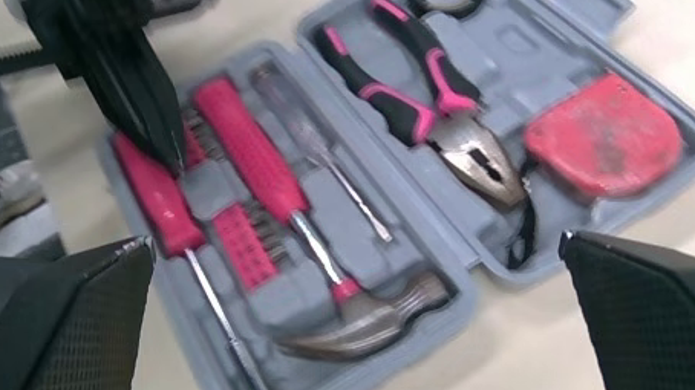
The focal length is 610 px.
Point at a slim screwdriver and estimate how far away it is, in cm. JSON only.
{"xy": [319, 158], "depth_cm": 29.8}
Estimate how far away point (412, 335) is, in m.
0.240
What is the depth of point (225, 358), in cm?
25.9
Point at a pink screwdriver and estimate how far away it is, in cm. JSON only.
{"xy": [167, 211], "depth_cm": 29.4}
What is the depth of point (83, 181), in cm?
33.9
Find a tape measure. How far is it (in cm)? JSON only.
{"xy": [603, 135], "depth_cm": 26.5}
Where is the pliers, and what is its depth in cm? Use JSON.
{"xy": [469, 152], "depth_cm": 28.0}
